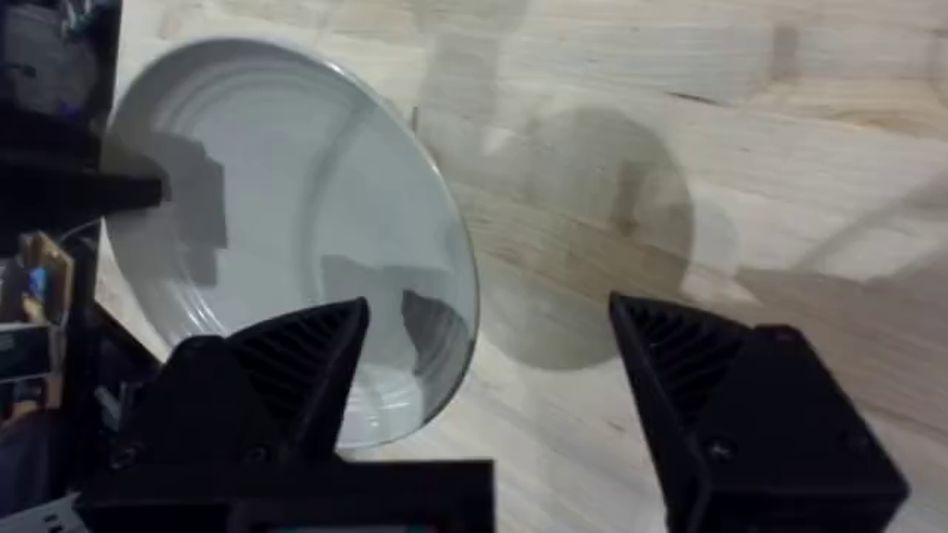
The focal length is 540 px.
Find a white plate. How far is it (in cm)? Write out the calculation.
Pixel: (307, 219)
Opposite edges: (112, 120), (473, 336)
Size in the image = sqrt((473 - 112)^2 + (336 - 120)^2) = 421 px
True size: about 16.8 cm
Distance = focal length * true size / size in the image = 540 * 16.8 / 421 = 21.5 cm
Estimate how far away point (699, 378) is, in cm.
13.8
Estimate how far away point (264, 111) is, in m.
0.206
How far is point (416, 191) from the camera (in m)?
0.194
